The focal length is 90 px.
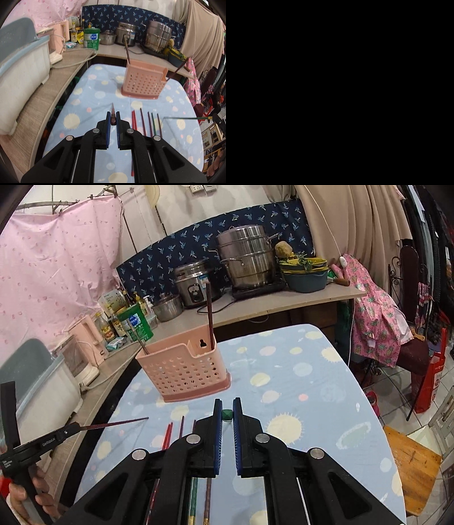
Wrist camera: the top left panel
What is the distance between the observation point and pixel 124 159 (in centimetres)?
19.6

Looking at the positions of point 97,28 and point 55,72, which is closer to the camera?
point 55,72

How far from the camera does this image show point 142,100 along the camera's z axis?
0.37 m

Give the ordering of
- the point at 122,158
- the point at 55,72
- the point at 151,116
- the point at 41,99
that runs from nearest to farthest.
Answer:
the point at 122,158 → the point at 41,99 → the point at 151,116 → the point at 55,72

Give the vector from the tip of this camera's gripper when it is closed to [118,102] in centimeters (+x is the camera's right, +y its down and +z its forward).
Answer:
(2.2, 1.1, 21.8)

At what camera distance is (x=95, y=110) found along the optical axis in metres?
0.31

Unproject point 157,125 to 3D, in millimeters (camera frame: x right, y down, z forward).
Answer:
(171, 130, 285)

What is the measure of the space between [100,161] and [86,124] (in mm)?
132

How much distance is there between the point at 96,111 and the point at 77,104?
8.3 cm

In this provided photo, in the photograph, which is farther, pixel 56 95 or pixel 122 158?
pixel 56 95

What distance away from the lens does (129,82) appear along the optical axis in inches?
13.10

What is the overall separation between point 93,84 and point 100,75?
0.08 metres

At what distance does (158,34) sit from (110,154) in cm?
93.8

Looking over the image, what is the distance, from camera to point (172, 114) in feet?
1.06

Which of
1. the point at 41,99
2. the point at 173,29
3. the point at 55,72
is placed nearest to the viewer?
the point at 41,99

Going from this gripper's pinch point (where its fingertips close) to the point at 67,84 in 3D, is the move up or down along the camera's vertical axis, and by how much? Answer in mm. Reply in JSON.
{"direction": "up", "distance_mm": 63}

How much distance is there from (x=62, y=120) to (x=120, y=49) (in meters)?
0.73

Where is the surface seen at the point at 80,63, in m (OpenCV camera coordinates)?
(-0.174, -0.144, 0.416)

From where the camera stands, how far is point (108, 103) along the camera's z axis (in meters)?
0.34

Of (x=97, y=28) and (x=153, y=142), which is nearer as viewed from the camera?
(x=153, y=142)

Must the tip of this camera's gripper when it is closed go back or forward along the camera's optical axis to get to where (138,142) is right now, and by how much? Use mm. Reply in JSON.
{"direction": "back", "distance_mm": 68}

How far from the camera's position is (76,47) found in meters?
0.67

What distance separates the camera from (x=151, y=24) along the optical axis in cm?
59.6

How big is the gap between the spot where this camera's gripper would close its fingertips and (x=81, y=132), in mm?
181

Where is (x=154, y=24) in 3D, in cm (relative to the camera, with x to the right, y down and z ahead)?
(39.3, -63.2, 56.8)

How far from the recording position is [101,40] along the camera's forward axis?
75.7 cm

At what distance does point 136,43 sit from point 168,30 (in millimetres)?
529
